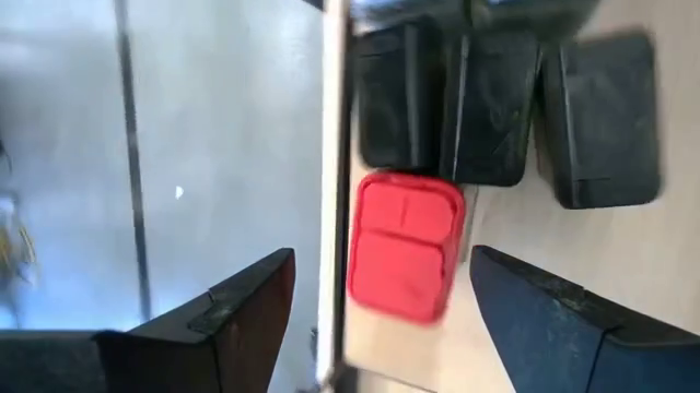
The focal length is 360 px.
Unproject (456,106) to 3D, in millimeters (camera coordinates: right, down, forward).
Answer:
(37, -33, 126)

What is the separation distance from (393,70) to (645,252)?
0.16 m

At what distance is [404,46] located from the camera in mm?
129

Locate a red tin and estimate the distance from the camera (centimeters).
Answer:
[405,246], 14.2 centimeters

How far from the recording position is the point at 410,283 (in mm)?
145

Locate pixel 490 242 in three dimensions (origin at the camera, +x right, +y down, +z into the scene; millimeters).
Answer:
(82, 26, 211)

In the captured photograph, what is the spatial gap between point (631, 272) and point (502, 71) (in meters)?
0.14

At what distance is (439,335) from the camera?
0.23 metres

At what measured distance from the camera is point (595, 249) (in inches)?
7.41

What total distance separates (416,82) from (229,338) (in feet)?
0.35

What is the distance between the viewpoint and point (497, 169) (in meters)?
0.12

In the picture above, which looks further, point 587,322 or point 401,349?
point 401,349

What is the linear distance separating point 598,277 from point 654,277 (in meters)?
0.02

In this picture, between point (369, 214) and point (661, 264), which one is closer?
point (369, 214)

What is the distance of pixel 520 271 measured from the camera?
0.08 m

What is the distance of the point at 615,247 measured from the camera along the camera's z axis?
0.18m

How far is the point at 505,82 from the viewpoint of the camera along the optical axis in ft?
0.39

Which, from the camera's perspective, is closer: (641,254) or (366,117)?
(366,117)
